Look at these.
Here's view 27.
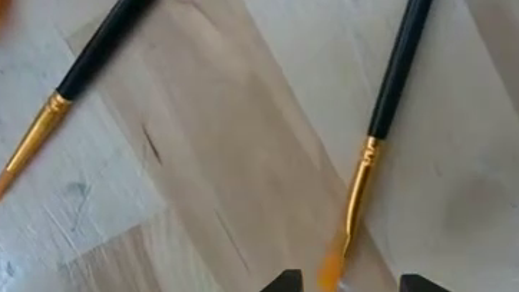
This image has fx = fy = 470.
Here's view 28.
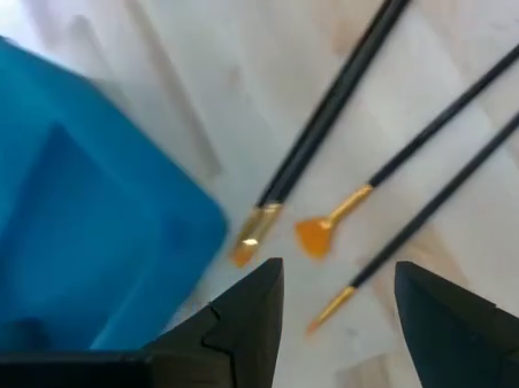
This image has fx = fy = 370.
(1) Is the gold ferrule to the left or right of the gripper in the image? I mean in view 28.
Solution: Right.
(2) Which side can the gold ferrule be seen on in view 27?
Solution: Left.
